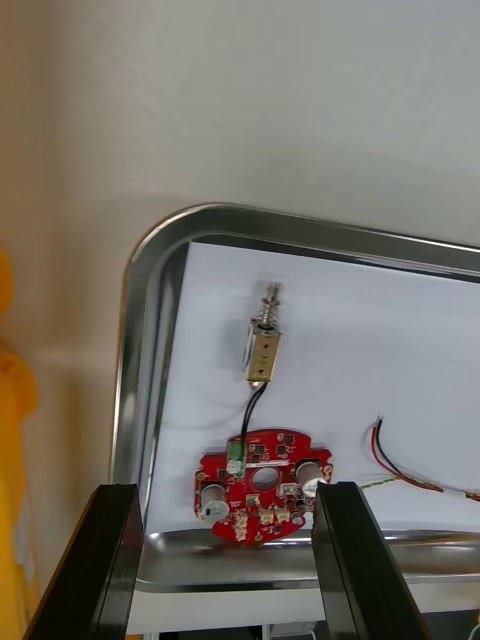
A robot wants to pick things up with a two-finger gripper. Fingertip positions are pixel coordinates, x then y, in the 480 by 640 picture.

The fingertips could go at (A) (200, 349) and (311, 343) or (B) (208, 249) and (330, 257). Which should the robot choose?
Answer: A

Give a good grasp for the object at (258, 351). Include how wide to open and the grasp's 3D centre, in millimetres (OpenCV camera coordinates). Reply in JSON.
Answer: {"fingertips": [[227, 326], [295, 332]], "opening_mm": 37, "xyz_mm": [17, 10, 207]}

